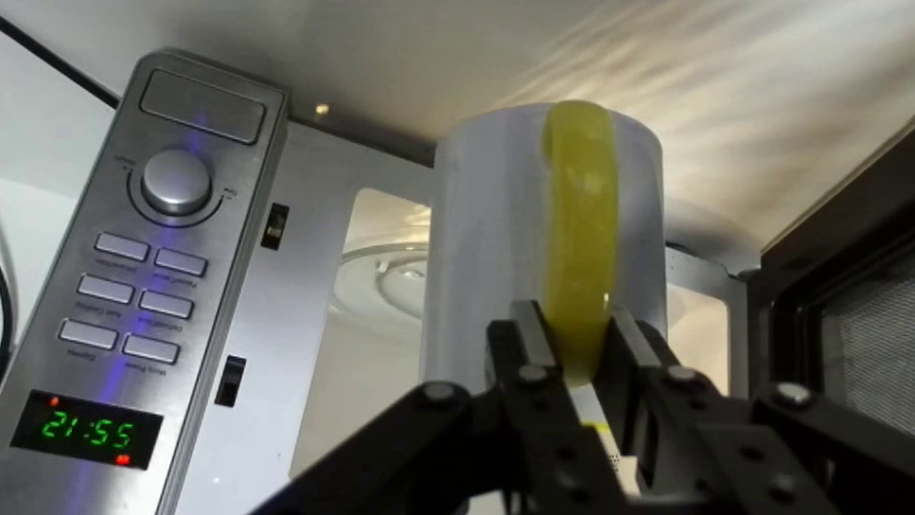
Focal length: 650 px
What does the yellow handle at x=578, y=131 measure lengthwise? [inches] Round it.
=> 3 in
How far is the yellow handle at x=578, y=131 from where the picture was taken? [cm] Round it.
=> 16 cm
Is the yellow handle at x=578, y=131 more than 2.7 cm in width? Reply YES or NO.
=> NO
